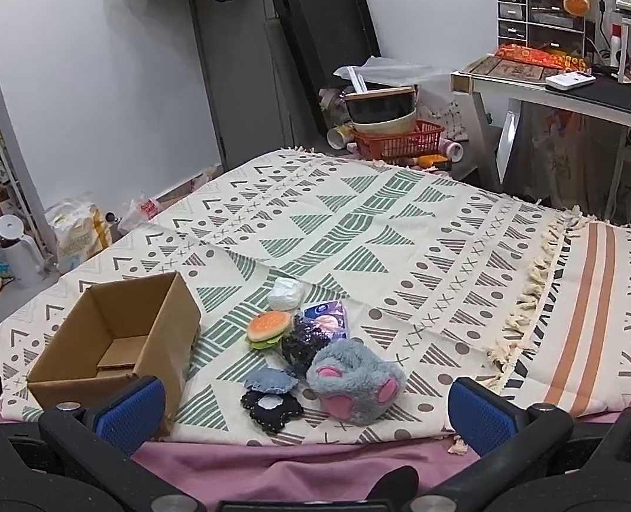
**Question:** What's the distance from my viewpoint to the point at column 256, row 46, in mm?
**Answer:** Somewhere near 1618 millimeters.

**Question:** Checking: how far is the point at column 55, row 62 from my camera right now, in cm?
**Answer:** It's 132.8 centimeters away.

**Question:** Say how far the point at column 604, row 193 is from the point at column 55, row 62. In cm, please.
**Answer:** I get 182.6 centimeters.

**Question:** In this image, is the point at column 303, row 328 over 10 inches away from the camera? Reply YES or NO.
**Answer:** YES

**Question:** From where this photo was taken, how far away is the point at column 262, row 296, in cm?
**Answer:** It's roughly 63.3 centimeters from the lens.

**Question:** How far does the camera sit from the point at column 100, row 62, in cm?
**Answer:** Roughly 147.7 centimeters from the viewpoint.

